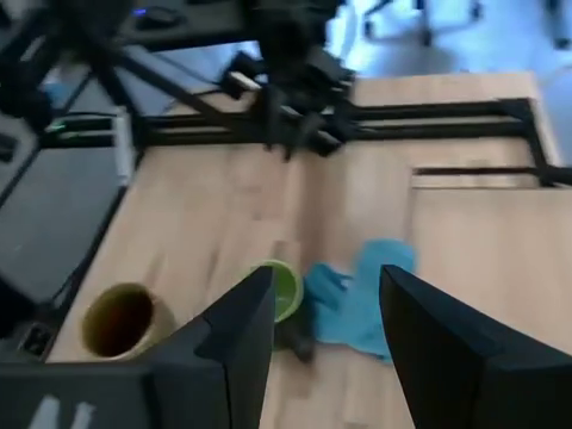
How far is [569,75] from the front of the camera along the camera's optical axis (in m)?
1.784

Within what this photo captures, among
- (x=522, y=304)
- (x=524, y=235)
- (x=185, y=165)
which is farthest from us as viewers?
(x=185, y=165)

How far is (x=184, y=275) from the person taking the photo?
628mm

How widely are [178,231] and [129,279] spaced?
0.112 meters

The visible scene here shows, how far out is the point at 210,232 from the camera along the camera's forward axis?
2.199 feet

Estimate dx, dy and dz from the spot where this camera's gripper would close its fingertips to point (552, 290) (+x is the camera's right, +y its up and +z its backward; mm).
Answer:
(242, -53, -252)

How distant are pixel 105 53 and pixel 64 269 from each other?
380 millimetres

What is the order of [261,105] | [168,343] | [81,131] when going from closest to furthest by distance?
[168,343] < [261,105] < [81,131]

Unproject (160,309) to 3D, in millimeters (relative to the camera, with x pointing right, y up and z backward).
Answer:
(-154, -116, -478)

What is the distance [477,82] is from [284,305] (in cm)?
58.9

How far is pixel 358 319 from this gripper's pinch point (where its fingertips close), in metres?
0.418

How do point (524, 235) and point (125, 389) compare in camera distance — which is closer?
point (125, 389)

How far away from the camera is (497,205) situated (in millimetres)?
426

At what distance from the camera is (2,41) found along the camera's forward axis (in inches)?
28.99

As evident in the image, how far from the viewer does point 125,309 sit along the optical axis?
0.526 meters

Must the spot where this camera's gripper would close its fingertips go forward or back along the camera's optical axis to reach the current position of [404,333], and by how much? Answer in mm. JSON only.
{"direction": "back", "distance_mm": 23}

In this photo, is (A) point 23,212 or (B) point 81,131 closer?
(B) point 81,131

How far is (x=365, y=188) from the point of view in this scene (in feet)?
2.171

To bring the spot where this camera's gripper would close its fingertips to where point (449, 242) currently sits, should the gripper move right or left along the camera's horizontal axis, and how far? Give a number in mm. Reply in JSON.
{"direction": "right", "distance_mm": 163}

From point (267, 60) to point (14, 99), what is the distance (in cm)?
60.6

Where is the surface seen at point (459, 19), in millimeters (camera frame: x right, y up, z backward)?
(990, 1112, -2172)

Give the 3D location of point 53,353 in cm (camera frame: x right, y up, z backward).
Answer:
(-35.1, -21.0, -58.8)

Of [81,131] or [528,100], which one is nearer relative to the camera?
[528,100]

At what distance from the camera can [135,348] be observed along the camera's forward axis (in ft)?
1.479

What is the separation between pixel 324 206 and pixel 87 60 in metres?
0.474

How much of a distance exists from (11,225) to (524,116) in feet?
7.805

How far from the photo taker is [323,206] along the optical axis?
2.156 ft
